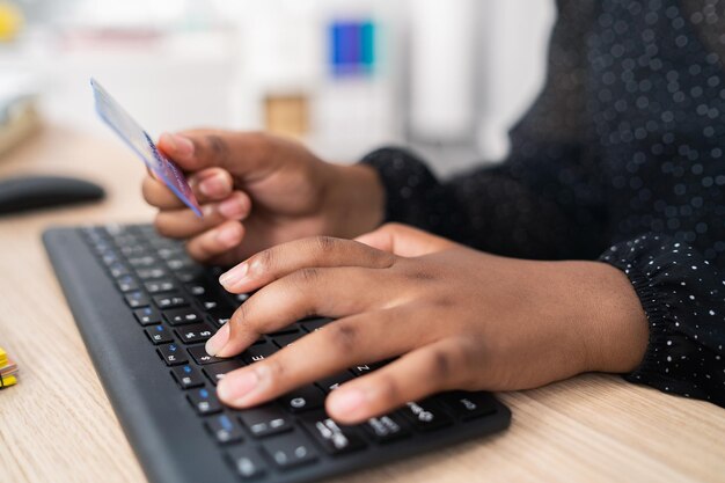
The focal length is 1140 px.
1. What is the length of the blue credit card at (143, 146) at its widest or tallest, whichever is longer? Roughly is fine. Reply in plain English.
The longest visible dimension of the blue credit card at (143, 146) is 8 centimetres.
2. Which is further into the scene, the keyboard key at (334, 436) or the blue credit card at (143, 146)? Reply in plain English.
Of the keyboard key at (334, 436) and the blue credit card at (143, 146), the one sitting further away is the blue credit card.
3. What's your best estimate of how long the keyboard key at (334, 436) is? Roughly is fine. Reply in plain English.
End to end, the keyboard key at (334, 436) spans about 2 centimetres.
